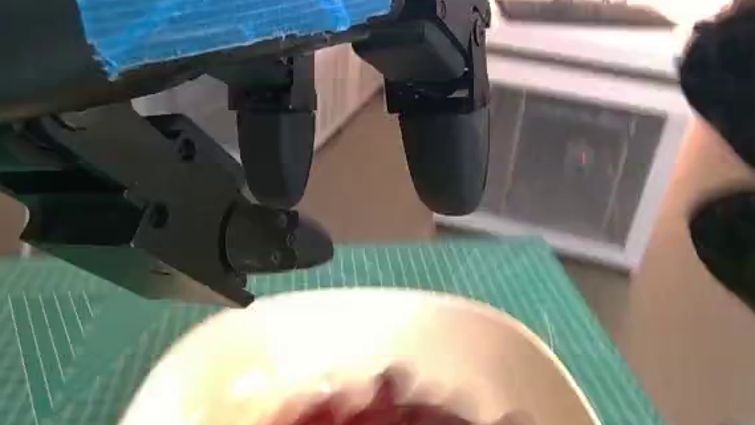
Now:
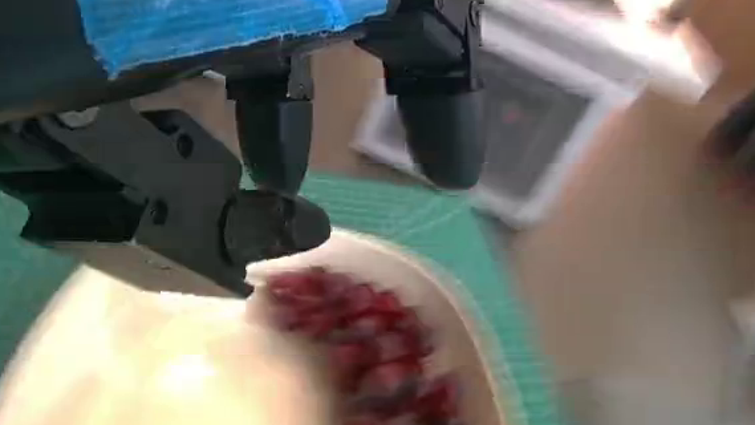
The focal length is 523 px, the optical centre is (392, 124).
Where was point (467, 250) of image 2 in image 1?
[551, 295]
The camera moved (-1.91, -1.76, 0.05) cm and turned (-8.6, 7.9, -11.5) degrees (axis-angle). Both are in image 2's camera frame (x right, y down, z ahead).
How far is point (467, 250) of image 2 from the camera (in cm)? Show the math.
Same point in image 1: (551, 295)
Lens distortion: small
With the camera's turn undone = (551, 295) rotated by (8.6, -7.9, 11.5) degrees = (444, 228)
Parallax in x = 444 − 467 = -23 px
Pixels from centre = 444 − 392 = 52 px
Depth = (focal length × move right − pixels from centre × move ahead) / parallax = (523 × (-1.91) − 52 × 0.05) / (-23) = (-998.93 − 2.6) / (-23) = -1001.53 / (-23) = 43.5 cm
